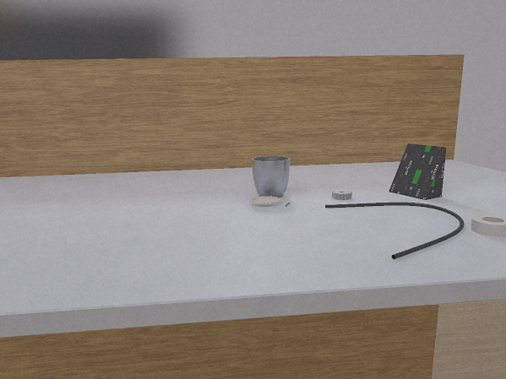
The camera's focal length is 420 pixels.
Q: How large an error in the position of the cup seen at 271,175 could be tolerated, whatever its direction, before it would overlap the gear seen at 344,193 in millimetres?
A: 101 mm.
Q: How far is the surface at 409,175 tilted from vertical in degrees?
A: 27°.
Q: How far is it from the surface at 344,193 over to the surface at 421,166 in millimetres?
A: 186 mm.
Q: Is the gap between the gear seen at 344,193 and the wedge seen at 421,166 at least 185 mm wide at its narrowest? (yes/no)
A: No.
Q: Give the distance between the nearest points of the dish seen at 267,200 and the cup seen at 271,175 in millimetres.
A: 15 mm.
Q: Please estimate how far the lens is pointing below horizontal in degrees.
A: 12°.
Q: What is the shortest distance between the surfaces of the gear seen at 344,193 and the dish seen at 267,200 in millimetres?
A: 124 mm.
